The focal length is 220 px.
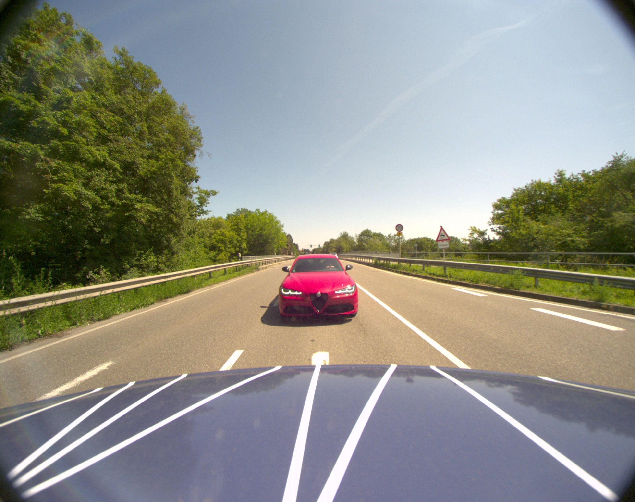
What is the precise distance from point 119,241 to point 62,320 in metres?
6.19

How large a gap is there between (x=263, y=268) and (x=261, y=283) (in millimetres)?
9668

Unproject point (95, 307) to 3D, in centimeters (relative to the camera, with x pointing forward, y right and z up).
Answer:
(557, -557, -133)

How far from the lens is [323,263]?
665cm

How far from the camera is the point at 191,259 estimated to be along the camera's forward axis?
14.8 metres

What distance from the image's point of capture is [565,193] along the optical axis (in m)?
24.2

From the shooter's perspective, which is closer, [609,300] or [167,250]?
[609,300]

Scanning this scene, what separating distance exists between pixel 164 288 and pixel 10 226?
4.44m

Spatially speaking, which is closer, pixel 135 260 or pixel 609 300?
pixel 609 300

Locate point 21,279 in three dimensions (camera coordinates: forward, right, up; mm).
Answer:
(6946, -9271, -800)

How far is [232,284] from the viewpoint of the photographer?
12.2 metres

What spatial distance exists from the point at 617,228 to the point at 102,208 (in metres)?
27.7

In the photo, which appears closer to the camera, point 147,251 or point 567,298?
point 567,298

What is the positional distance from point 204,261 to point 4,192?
954cm

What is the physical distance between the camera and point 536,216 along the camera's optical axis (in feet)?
81.9

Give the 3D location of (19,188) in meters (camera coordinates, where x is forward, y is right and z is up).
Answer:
(7.19, -9.66, 2.11)

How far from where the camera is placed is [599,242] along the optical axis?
16616 mm

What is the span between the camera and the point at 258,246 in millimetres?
64547

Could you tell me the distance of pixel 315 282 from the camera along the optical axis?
17.1 feet

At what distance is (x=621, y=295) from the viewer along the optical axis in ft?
20.2

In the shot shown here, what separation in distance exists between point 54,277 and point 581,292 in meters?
18.1

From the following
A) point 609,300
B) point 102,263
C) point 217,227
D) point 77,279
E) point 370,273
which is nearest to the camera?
point 609,300

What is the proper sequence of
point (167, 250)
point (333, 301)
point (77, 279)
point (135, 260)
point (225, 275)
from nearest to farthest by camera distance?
point (333, 301)
point (77, 279)
point (135, 260)
point (167, 250)
point (225, 275)
